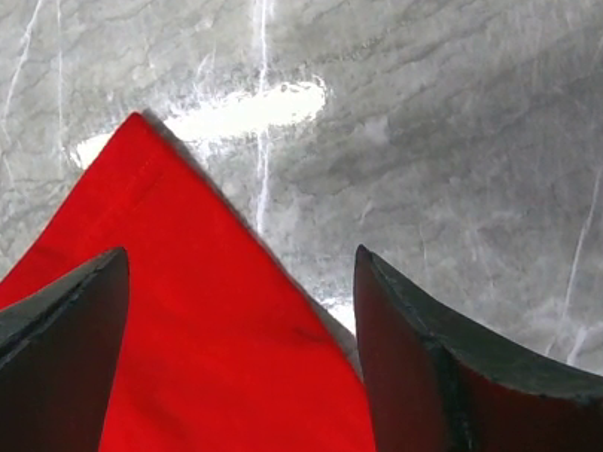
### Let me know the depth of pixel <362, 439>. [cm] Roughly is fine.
21

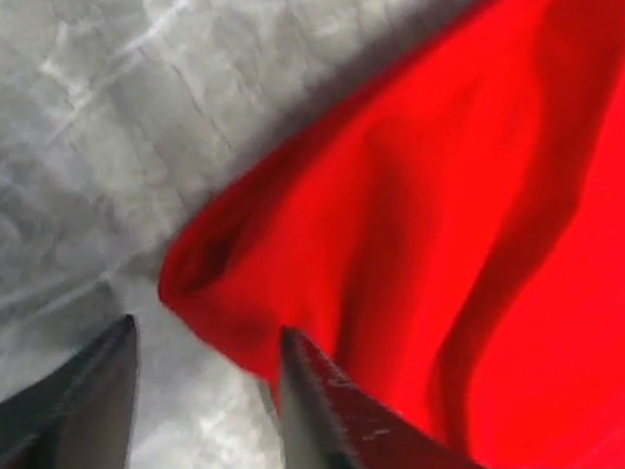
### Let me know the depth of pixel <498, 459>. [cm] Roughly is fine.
26

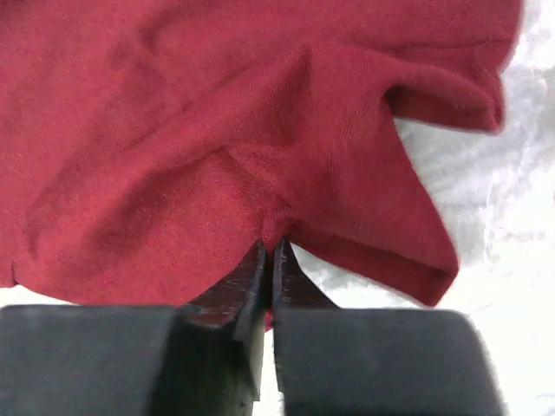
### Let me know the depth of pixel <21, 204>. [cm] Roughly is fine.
15

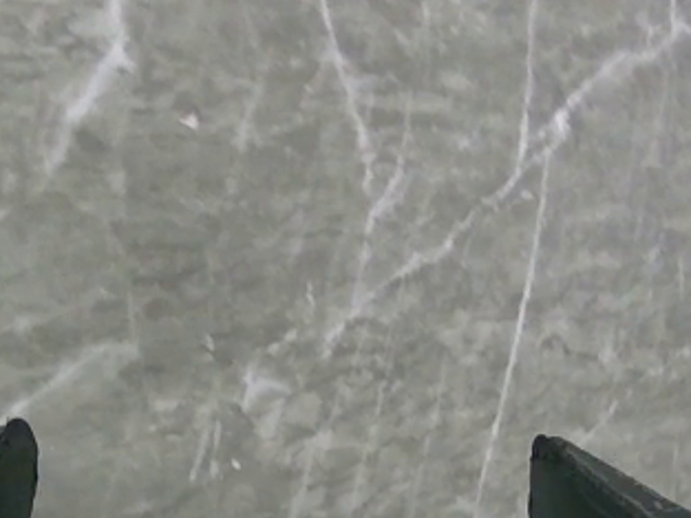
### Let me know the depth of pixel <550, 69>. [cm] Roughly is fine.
53

